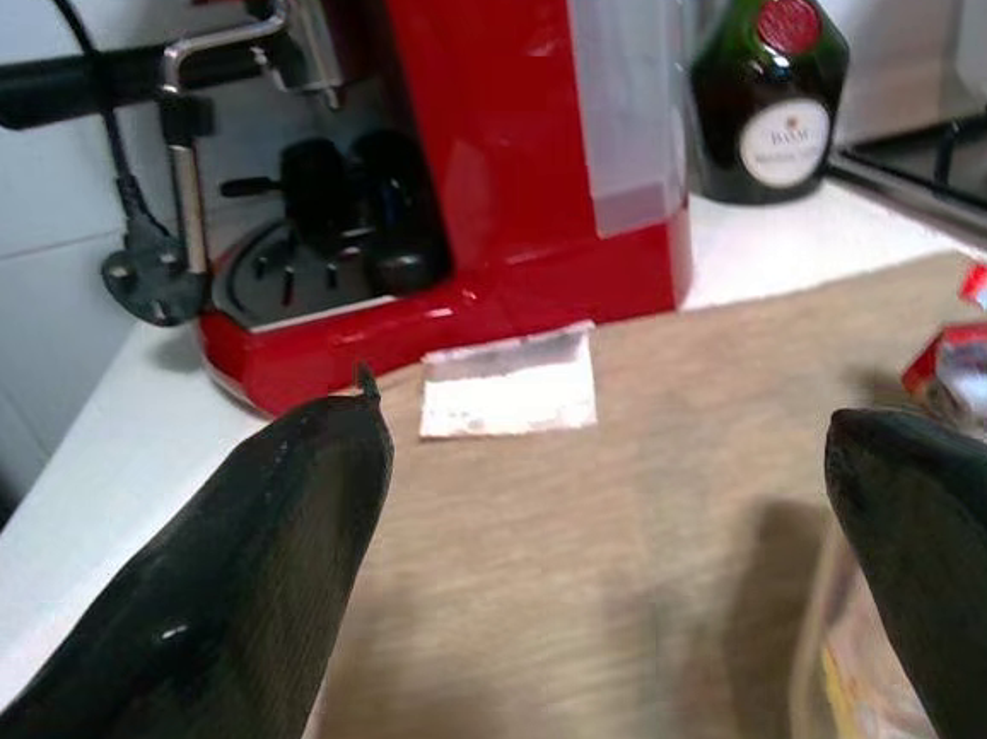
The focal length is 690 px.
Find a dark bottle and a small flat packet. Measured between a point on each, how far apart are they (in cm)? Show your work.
Dark bottle: pixel (788, 75), depth: about 41.3 cm
Small flat packet: pixel (509, 384), depth: about 30.0 cm
Gap across the image: about 24.4 cm
Depth gap = 41.3 - 30.0 = 11.3 cm
Total distance = sqrt(gap across the image^2 + depth gap^2) = sqrt(24.4^2 + 11.3^2) = 26.9 cm
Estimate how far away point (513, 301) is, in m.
0.321
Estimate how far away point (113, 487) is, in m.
0.289
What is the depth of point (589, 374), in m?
0.304
